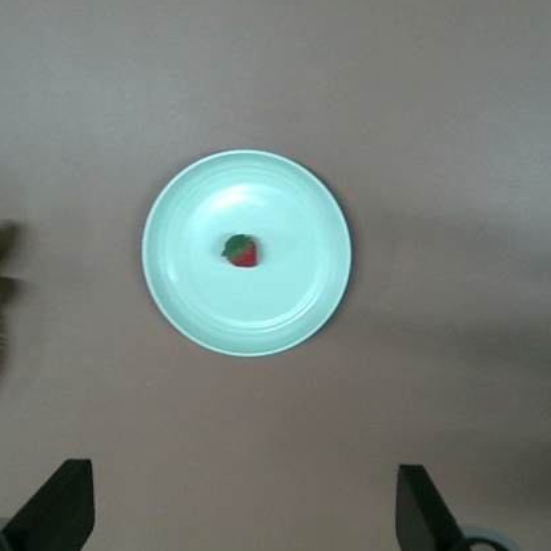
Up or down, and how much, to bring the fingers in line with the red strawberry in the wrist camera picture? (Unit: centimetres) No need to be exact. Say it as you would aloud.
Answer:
Up by eight centimetres.
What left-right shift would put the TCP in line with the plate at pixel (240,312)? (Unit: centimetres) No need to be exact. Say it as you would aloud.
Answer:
Left by three centimetres.
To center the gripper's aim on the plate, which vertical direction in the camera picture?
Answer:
Up.
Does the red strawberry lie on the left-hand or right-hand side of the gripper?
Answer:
Left.
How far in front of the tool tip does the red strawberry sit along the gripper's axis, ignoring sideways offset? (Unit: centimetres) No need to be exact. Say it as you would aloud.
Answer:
Thirty-three centimetres.
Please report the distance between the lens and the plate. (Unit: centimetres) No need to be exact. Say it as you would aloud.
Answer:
Fifty-two centimetres.
